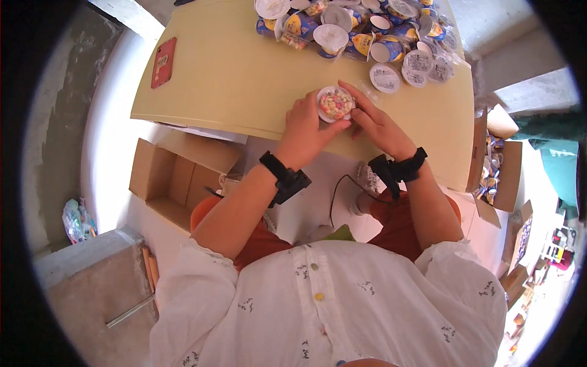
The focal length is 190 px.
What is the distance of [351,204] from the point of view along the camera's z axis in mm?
762

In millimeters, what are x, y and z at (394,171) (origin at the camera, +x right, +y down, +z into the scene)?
(154, -19, 303)

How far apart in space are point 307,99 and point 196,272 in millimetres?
317

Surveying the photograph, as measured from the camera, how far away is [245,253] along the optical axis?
0.357m

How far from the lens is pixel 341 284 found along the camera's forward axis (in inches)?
8.63

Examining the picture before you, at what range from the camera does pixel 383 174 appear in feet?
1.060

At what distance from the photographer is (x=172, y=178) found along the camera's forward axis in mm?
703

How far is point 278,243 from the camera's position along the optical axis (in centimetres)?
45.7

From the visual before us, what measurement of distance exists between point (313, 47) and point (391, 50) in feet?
0.550

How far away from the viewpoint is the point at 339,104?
0.283 metres

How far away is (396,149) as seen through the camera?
271mm

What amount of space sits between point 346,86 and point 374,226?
2.150ft

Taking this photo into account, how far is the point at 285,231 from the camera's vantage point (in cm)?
78.4

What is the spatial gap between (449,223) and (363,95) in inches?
10.25

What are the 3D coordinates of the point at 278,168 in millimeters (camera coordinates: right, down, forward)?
(-40, -20, 275)

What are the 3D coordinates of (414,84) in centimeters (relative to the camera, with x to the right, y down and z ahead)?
(24.3, -21.8, 32.8)
